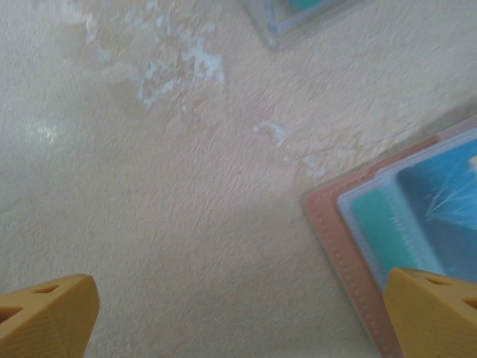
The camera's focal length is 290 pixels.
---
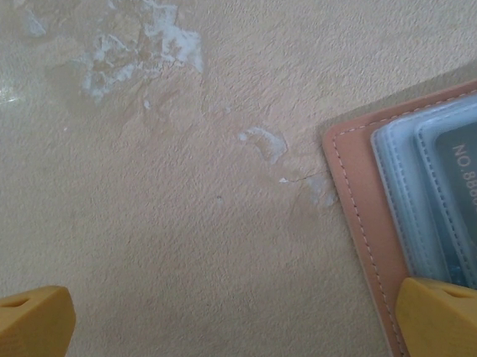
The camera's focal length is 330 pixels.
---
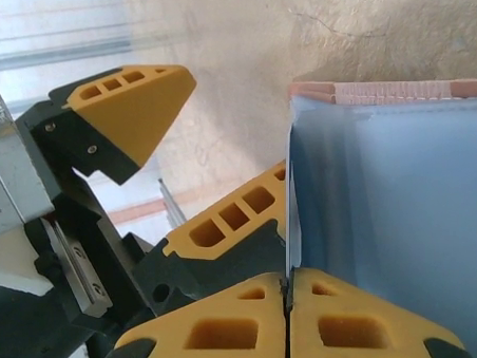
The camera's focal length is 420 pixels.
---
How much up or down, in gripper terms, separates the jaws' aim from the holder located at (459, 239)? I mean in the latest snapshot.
up by 1.3 cm
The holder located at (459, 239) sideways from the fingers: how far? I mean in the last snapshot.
right by 3.7 cm
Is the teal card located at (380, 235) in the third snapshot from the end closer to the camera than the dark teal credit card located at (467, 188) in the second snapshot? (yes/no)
no
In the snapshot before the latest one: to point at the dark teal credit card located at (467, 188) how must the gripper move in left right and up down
right by 6.1 cm and up by 3.2 cm
